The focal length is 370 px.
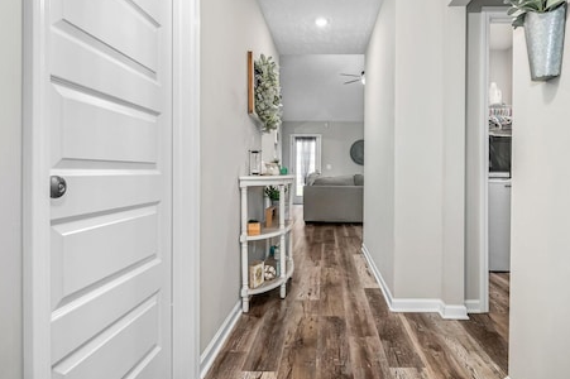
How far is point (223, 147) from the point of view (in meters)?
2.28

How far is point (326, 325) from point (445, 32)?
7.05 ft

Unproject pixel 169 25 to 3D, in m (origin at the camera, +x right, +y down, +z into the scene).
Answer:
(-0.50, -0.72, 1.66)

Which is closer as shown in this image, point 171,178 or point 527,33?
point 527,33

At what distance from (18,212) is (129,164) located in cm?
52

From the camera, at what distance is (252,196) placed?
3150 millimetres

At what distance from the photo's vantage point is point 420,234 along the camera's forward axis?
8.66 feet

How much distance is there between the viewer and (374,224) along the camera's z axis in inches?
146

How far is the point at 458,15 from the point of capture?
243 centimetres

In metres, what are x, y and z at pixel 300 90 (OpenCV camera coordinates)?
(0.42, -2.60, 9.66)

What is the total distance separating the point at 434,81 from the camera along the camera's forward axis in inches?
100

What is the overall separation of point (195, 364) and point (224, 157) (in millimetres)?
1124

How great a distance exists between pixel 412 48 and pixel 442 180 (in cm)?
96

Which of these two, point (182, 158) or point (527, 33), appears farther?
point (182, 158)

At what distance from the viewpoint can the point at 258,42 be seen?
134 inches

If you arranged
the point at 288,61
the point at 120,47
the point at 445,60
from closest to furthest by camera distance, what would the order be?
the point at 120,47, the point at 445,60, the point at 288,61

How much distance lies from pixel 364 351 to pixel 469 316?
987mm

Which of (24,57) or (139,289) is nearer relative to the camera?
(24,57)

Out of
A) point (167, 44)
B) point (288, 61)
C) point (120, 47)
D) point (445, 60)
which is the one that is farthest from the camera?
point (288, 61)

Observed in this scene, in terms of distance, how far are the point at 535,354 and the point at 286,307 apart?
5.55 ft

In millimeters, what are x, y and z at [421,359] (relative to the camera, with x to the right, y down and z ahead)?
(731, 901, 1981)

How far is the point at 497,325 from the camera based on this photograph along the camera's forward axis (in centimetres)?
241

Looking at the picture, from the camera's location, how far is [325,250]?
187 inches
